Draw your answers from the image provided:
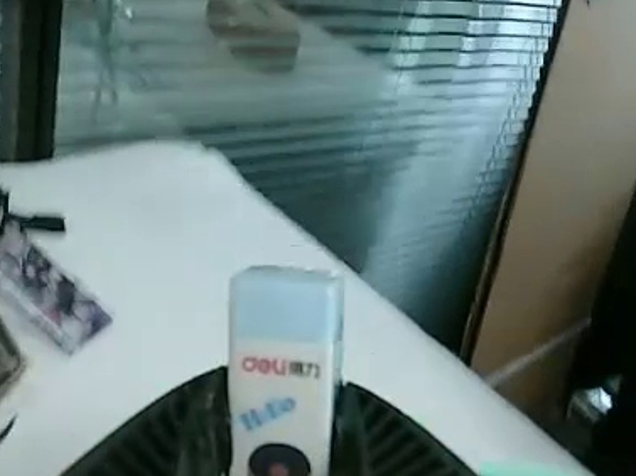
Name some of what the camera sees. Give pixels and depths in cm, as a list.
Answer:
- small card (37,291): 51.8 cm
- tan panel (604,156): 122.7 cm
- eraser (282,324): 12.4 cm

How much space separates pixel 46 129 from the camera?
0.695 meters

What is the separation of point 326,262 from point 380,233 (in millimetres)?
473

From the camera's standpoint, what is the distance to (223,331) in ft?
1.841

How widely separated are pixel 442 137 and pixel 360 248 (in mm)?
202

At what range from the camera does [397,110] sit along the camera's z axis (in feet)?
3.390

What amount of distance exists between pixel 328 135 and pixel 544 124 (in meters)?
0.312

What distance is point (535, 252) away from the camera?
120.0cm

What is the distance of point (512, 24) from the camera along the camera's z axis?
1.095m

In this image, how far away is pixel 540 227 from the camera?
1.176m

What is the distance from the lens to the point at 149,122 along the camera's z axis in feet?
2.623

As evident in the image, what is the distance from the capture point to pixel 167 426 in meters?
0.115

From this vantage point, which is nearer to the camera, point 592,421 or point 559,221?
point 592,421

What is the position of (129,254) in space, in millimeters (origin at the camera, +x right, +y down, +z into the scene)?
(-153, 13, 615)

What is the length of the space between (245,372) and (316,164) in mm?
868

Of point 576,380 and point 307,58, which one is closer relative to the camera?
point 307,58

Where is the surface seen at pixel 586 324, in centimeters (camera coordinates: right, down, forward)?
(51.4, 16.7, 146.3)

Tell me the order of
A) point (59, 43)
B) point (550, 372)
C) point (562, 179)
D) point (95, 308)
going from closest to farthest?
point (95, 308) → point (59, 43) → point (562, 179) → point (550, 372)
